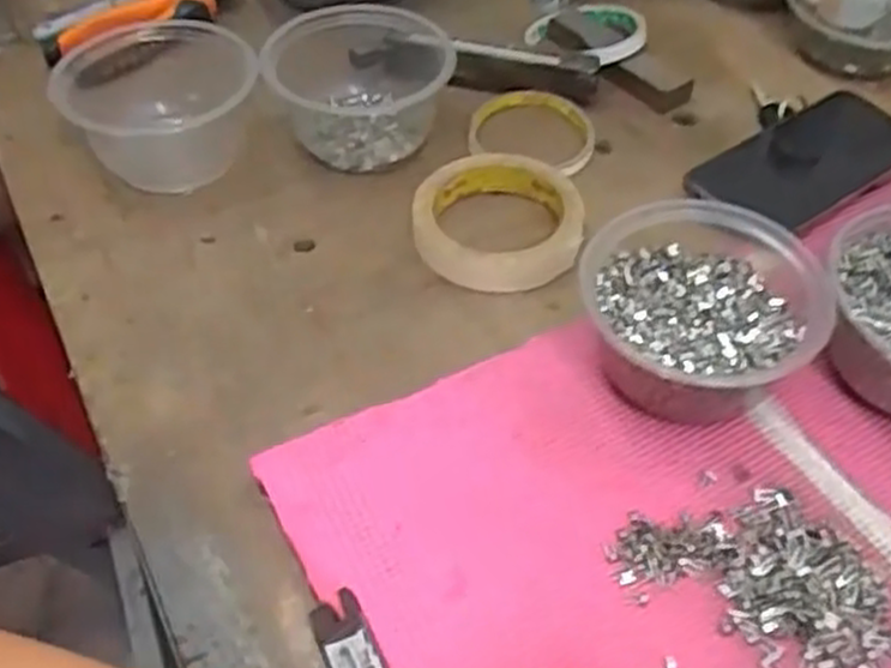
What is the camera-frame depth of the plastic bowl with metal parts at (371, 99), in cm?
59.5
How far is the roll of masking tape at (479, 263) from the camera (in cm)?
54.9
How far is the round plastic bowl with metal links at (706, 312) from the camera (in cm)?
46.0
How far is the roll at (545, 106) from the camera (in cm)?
61.8
